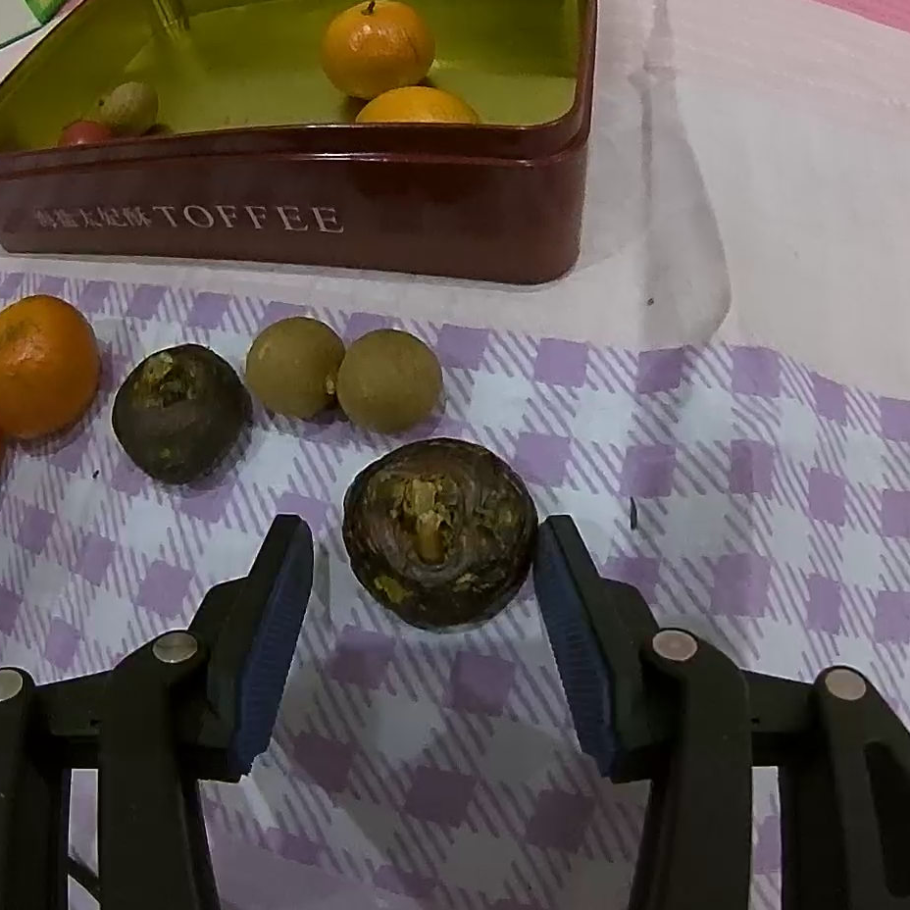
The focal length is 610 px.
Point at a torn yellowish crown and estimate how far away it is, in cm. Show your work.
Location: (440, 544)
Edge pixels: (415, 478), (442, 559)
Apparent size = √((442 - 415)² + (559 - 478)²) = 85 px
Real size ≈ 1.6 cm
Distance from the camera = focal length · real size / apparent size = 610 · 1.6 / 85 = 11.5 cm
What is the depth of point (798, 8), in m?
0.221
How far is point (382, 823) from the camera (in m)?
0.101
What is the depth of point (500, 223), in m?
0.141
